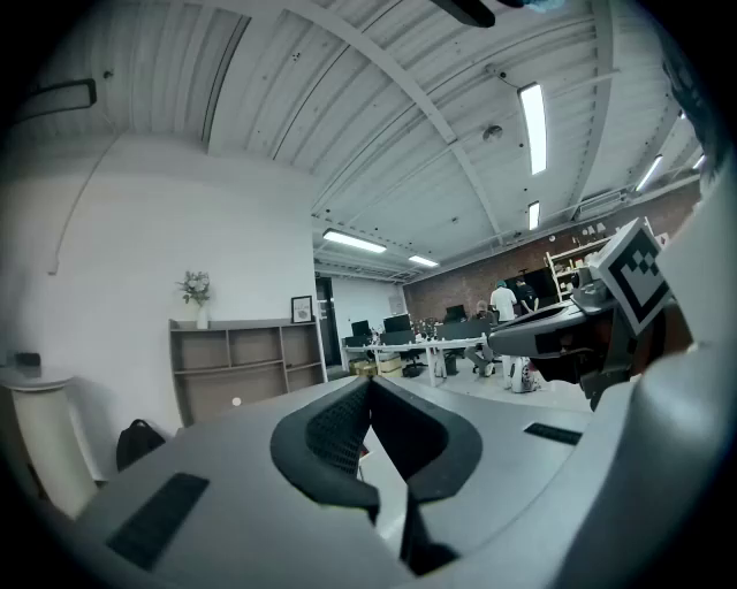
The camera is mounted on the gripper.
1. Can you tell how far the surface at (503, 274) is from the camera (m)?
4.16
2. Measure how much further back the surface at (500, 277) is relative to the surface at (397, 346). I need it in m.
1.06
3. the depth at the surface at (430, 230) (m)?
3.54
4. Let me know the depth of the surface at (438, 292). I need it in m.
5.36
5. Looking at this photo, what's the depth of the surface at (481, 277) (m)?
4.56
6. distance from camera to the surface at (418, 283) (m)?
5.75
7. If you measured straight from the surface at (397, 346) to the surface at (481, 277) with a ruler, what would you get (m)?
3.44
